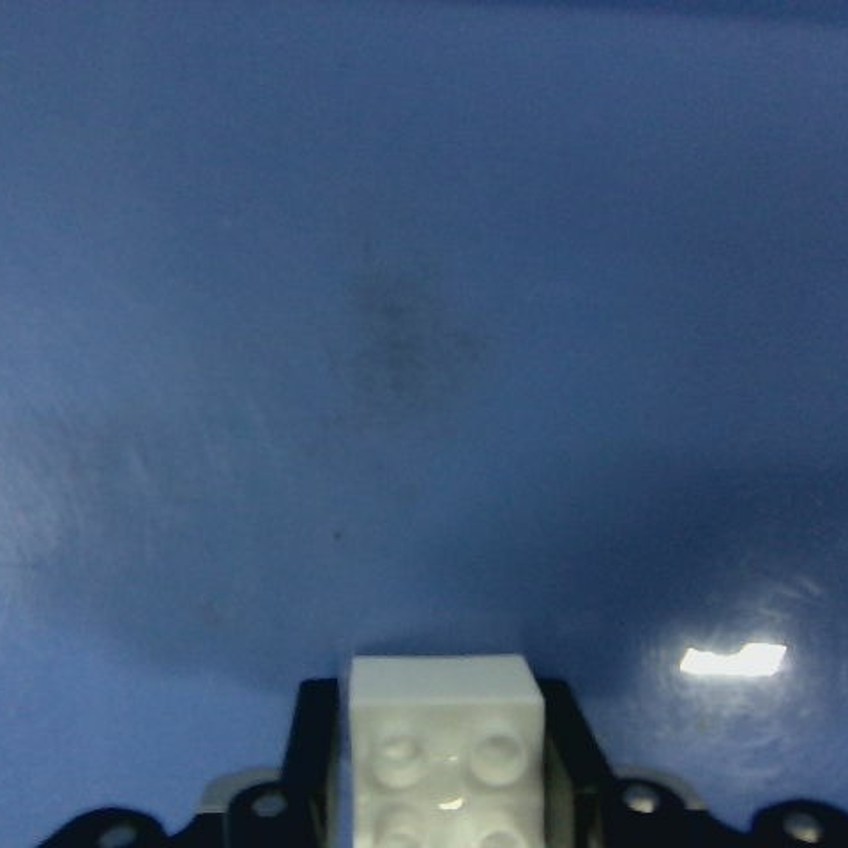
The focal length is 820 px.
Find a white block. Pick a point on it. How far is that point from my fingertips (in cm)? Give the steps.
Where the fingertips would meet: pixel (440, 721), depth ≈ 16.0 cm
White block: pixel (446, 728), depth ≈ 14.1 cm
Forward = object depth − fingertip depth = 14.1 − 16.0 = -1.9 cm
Right of the fingertips ≈ -0.1 cm
Down from the fingertips ≈ -0.6 cm
Straight-line distance = √(forward² + right² + down²) = √((-1.9)² + (-0.1)² + (-0.6)²) = 2.0 cm
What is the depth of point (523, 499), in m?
0.153
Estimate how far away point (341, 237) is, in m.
0.150
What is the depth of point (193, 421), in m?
0.157
